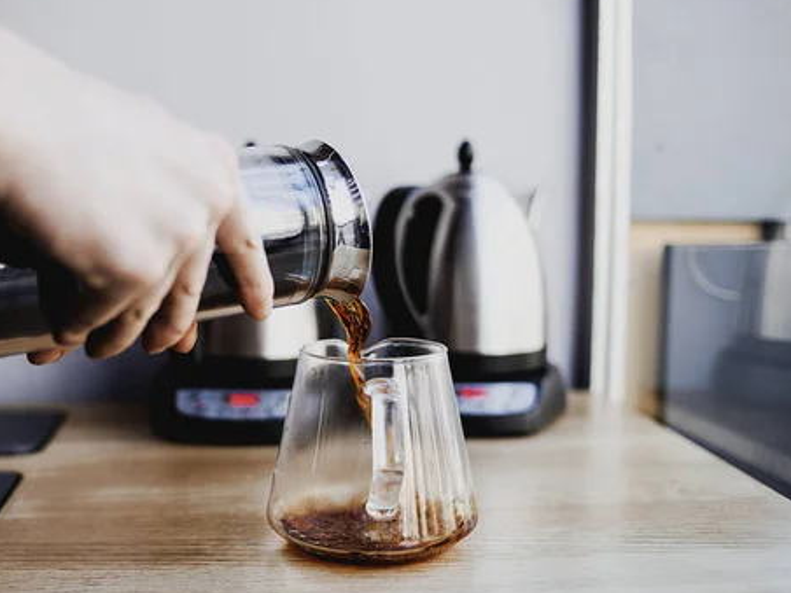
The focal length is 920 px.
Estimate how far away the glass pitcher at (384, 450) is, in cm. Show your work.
Edge pixels: (382, 340), (382, 561)
Physical size ≈ 16.2 cm
Apparent size = 561 - 340 = 221 px
Depth = focal length * physical size / apparent size = 920 * 16.2 / 221 = 67.4 cm
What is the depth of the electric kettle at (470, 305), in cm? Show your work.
Edge pixels: (463, 141), (535, 433)
Physical size ≈ 32.9 cm
Apparent size = sqrt((535 - 463)^2 + (433 - 141)^2) = 301 px
Depth = focal length * physical size / apparent size = 920 * 32.9 / 301 = 100.6 cm
